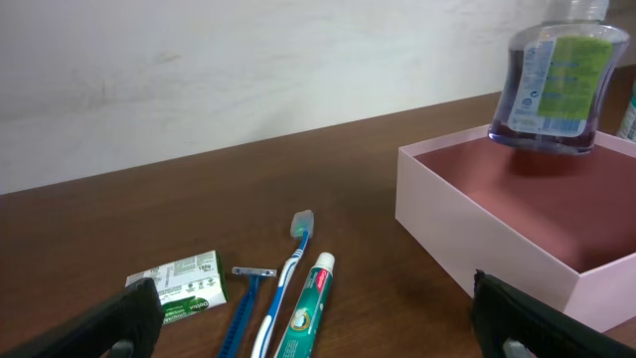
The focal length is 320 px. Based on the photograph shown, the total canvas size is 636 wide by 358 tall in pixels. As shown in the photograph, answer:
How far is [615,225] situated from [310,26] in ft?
1.627

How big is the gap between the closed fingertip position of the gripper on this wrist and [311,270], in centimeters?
21.4

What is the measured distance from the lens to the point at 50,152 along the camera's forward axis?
1.726ft

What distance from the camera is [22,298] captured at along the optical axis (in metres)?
0.332

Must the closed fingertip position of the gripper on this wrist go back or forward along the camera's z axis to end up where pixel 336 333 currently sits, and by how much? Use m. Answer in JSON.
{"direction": "forward", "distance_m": 0.171}

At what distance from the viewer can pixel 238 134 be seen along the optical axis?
0.605 m

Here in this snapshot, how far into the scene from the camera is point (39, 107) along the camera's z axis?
1.612 ft

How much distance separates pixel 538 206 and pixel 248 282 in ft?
1.105

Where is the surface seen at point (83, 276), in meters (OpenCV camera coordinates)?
(-0.257, 0.106, 0.350)

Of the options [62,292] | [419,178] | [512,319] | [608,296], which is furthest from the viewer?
[62,292]

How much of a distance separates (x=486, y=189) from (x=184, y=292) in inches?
14.37

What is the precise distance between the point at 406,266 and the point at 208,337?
0.195 meters

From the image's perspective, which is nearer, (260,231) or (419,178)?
(419,178)

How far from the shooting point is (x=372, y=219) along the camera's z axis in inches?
15.30

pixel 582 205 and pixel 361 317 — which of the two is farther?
pixel 582 205

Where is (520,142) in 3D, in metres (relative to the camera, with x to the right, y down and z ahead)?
(0.165, -0.030, 0.262)

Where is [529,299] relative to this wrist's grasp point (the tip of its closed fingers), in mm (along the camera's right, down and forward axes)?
(50, -6, -21)

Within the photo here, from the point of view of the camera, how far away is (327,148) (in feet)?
1.863

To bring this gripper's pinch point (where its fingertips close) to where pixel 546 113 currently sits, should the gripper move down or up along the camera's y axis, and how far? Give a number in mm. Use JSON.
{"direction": "up", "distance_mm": 84}

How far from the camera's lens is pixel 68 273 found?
1.172 ft

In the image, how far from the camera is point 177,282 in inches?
11.47

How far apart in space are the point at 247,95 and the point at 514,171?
434mm

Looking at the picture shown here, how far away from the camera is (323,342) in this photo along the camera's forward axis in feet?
0.855

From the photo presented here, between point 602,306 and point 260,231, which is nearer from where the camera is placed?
point 602,306

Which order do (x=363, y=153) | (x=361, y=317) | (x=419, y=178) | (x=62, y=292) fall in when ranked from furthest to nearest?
(x=363, y=153) → (x=62, y=292) → (x=419, y=178) → (x=361, y=317)

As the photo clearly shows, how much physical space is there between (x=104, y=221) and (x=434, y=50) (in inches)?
25.34

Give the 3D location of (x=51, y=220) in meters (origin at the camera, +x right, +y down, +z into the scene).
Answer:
(-0.380, 0.057, 0.454)
